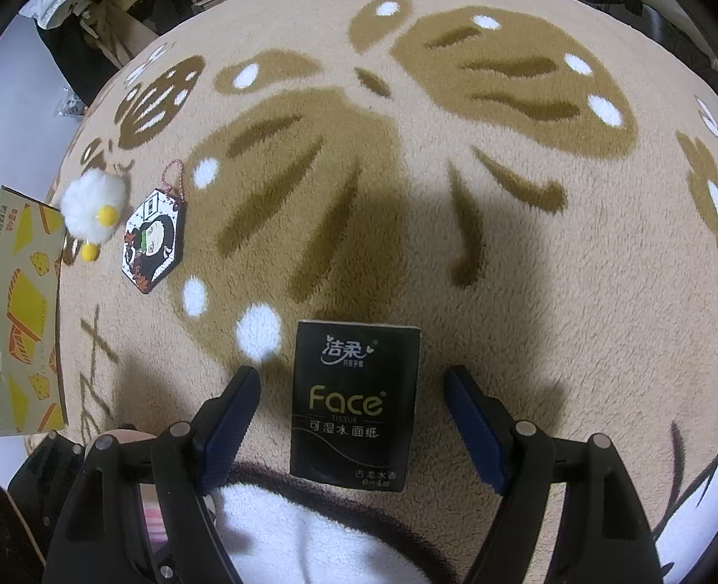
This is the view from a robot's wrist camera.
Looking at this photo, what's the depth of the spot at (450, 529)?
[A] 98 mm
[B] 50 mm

[A]

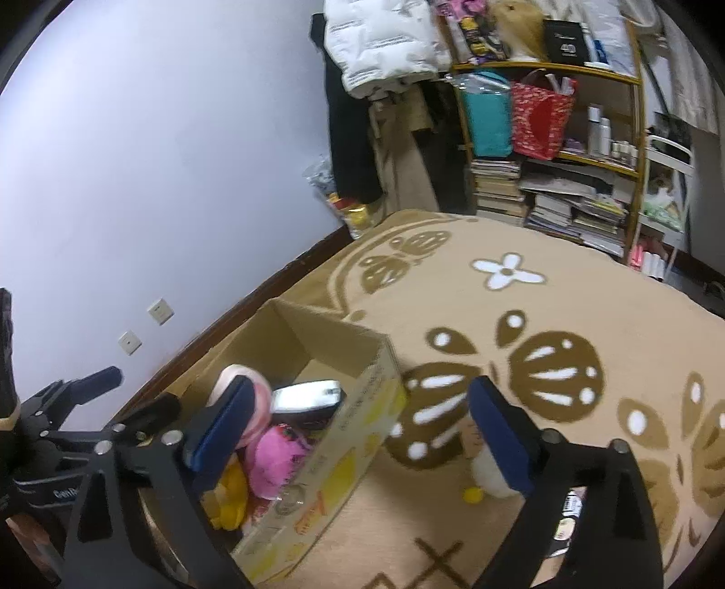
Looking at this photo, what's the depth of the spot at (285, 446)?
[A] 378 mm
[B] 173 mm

[B]

